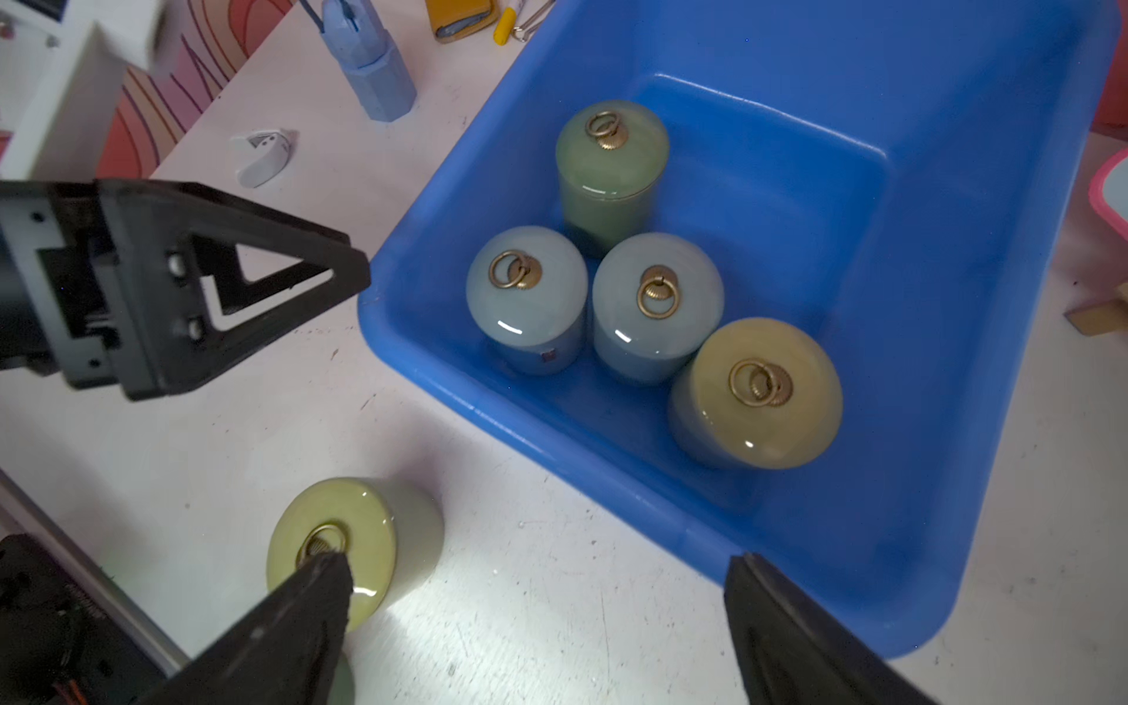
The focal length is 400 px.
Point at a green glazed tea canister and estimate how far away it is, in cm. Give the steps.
Position in the image: (613, 145)
Opposite edges: (560, 184), (662, 172)
Apparent size = sqrt((662 - 560)^2 + (184 - 172)^2) = 103 px
Real size: about 7.3 cm
Depth = focal length * real size / apparent size = 400 * 7.3 / 103 = 28.3 cm
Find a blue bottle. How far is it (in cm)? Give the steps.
Position in the image: (358, 40)
Opposite edges: (340, 64), (390, 34)
Apparent size = sqrt((390 - 340)^2 + (64 - 34)^2) = 58 px
Real size: about 5.7 cm
Depth = focal length * real size / apparent size = 400 * 5.7 / 58 = 39.3 cm
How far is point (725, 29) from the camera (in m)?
0.347
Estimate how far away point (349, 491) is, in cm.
23.1
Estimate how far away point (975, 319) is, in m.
0.192
